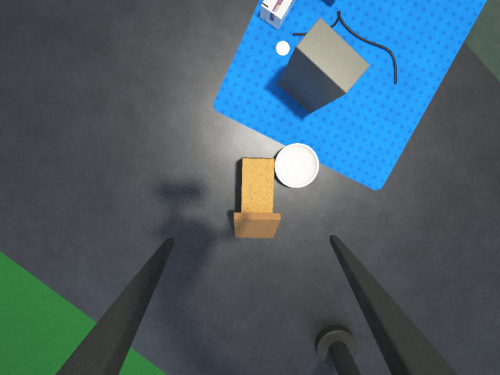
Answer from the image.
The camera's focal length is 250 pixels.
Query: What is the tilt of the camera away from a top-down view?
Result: 8°
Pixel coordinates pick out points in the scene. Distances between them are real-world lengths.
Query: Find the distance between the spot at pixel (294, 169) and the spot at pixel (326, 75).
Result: 21.5 centimetres
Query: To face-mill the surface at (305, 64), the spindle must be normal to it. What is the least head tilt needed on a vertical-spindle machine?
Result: 90°
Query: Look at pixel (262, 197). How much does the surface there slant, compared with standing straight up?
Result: 90°
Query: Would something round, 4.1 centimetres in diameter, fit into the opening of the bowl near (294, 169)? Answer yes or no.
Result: yes
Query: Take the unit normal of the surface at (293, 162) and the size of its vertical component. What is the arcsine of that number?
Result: 90°
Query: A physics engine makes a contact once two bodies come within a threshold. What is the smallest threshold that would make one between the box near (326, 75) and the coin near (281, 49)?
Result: 2.3 centimetres
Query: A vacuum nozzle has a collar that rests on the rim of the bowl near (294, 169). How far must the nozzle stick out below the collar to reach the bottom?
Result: 2.8 centimetres
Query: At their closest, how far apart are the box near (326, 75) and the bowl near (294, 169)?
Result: 6.2 centimetres
